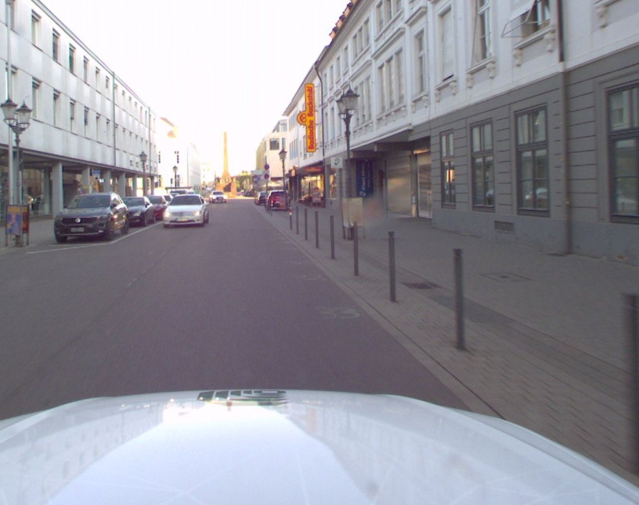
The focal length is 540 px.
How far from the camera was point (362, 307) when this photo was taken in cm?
724

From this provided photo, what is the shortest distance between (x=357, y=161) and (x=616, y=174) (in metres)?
24.8

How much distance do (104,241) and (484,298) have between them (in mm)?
12307

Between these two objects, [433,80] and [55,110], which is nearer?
[433,80]

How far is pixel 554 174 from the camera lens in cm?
1273

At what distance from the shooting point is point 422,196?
2753 cm

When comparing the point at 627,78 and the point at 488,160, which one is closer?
the point at 627,78

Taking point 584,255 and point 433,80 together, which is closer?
point 584,255

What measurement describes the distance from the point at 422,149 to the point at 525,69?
1289 cm

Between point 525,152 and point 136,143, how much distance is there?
156 feet

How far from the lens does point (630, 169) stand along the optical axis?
36.4 ft

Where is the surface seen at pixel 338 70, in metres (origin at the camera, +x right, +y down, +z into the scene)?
(1.10, -12.18, 36.24)

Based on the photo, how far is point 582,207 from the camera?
11960 mm

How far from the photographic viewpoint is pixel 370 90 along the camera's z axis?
28.4 metres

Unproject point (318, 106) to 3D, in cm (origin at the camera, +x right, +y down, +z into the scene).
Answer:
(-35, -1222, 4511)

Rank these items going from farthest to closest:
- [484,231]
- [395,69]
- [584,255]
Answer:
[395,69], [484,231], [584,255]

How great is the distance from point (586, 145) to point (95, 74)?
34.7 metres

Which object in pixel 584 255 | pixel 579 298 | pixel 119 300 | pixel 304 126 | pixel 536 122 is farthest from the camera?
pixel 304 126

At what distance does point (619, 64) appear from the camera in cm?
1048

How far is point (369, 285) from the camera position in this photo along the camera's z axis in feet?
29.4

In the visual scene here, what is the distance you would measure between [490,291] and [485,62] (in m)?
9.11

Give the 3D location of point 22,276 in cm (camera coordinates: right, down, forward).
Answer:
(-561, 48, 959)

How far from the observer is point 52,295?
772 centimetres
